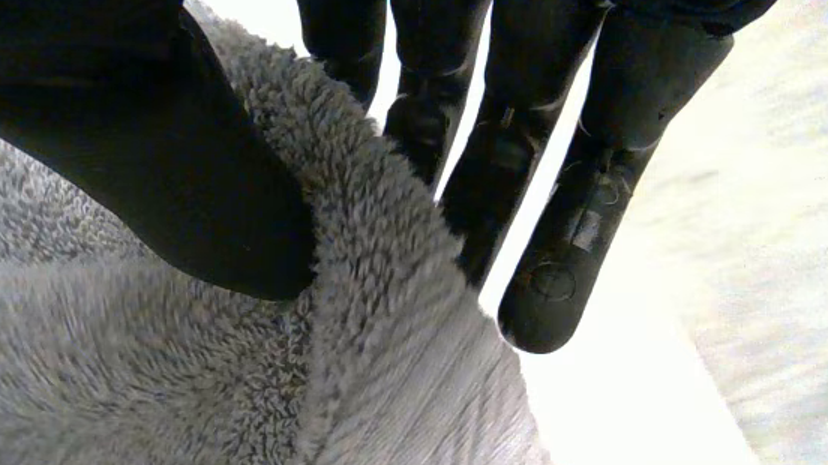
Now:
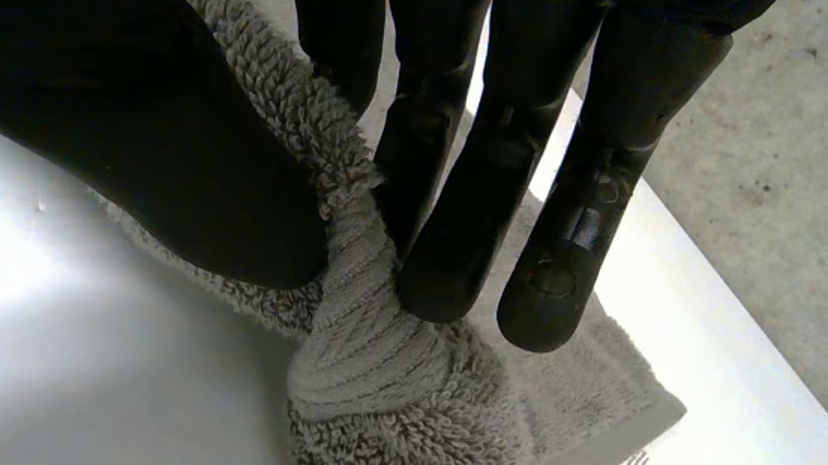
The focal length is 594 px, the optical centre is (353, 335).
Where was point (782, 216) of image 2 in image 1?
out of view
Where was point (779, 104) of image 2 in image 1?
out of view
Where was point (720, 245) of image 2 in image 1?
out of view
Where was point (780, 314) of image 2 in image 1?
out of view
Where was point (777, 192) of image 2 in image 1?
out of view
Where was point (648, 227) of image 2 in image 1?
out of view
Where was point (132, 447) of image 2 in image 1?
out of view
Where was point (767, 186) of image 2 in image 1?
out of view
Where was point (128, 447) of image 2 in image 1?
out of view
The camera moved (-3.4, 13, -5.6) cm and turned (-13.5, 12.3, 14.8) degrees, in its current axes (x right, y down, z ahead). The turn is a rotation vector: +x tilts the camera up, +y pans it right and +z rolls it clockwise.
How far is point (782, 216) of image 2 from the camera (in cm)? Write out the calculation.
In image 1: out of view, so can't triangulate
Depth ≈ 55.6 cm
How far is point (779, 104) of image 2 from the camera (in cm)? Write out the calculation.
In image 1: out of view, so can't triangulate
Depth ≈ 54.1 cm
